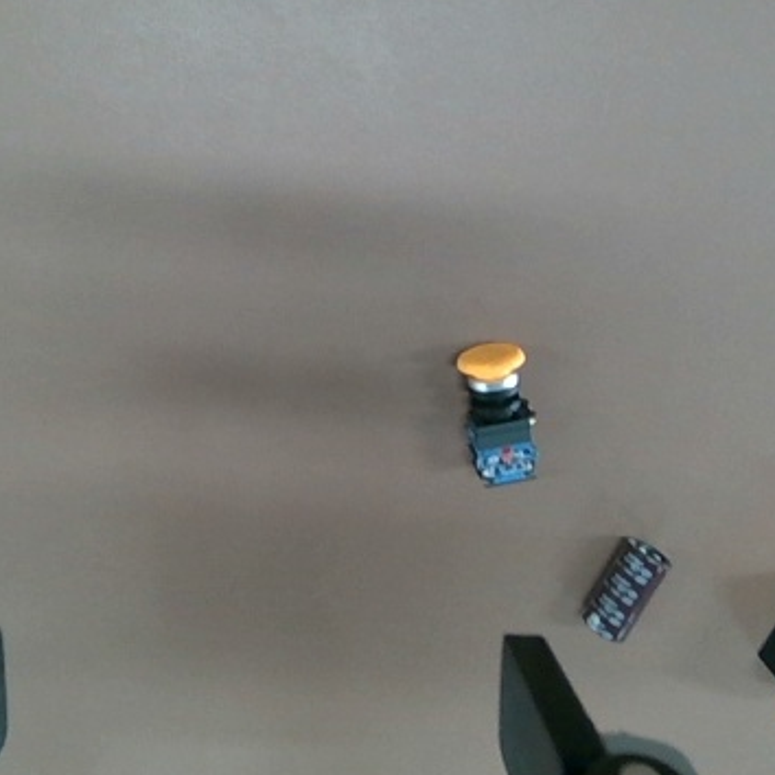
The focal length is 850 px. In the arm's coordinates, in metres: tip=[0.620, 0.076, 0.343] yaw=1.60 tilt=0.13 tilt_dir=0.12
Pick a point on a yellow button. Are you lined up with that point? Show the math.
Yellow button: pixel (489, 364)
Where the gripper would land: (283, 305)
Offset right in the picture ≈ 0.116 m
Offset up in the picture ≈ -0.031 m
Picture right, in the arm's axes = (cos(yaw), sin(yaw)) = (cos(1.60), sin(1.60)) = (-0.029, 1.000)
Picture up, in the arm's axes = (-sin(yaw), cos(yaw)) = (-1.000, -0.029)
Move = offset right × picture right + offset up × picture up = 0.116 × (-0.029, 1.000) + (-0.031) × (-1.000, -0.029) = (0.028, 0.117) m
Goal = tip + move = (0.620, 0.076) + (0.028, 0.117) = (0.648, 0.193) m
Length of the move = √(0.028² + 0.117²) = 0.120 m
Lined up (within 0.02 m)? 0.120 ≥ 0.02, so no
